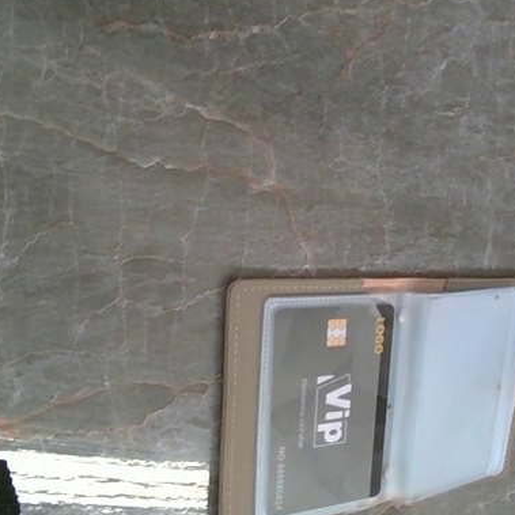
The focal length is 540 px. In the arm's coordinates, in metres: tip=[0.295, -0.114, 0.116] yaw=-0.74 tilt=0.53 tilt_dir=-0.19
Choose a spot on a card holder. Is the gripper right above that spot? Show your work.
Card holder: at (241, 409)
Going straight down, the gripper lands at: (142, 338)
Error right in the image ≈ 0.035 m
Error up in the image ≈ -0.031 m
Image right, in the arm's axes = (cos(yaw), sin(yaw)) = (cos(-0.74), sin(-0.74)) = (0.738, -0.674)
Image up, in the arm's axes = (-sin(yaw), cos(yaw)) = (0.674, 0.738)
Move = error right × image right + error up × image up = 0.035 × (0.738, -0.674) + (-0.031) × (0.674, 0.738) = (0.005, -0.046) m
Goal = tip + move = (0.295, -0.114) + (0.005, -0.046) = (0.300, -0.160) m
Distance to move = √(0.005² + (-0.046)²) = 0.046 m
Lined up (within 0.02 m)? 0.046 ≥ 0.02, so no
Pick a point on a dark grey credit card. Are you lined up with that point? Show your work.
Dark grey credit card: at (329, 409)
Going straight down, the gripper lands at: (142, 338)
Error right in the image ≈ 0.071 m
Error up in the image ≈ -0.037 m
Image right, in the arm's axes = (cos(yaw), sin(yaw)) = (cos(-0.74), sin(-0.74)) = (0.738, -0.674)
Image up, in the arm's axes = (-sin(yaw), cos(yaw)) = (0.674, 0.738)
Move = error right × image right + error up × image up = 0.071 × (0.738, -0.674) + (-0.037) × (0.674, 0.738) = (0.027, -0.075) m
Goal = tip + move = (0.295, -0.114) + (0.027, -0.075) = (0.322, -0.189) m
Distance to move = √(0.027² + (-0.075)²) = 0.080 m
Lined up (within 0.02 m)? 0.080 ≥ 0.02, so no
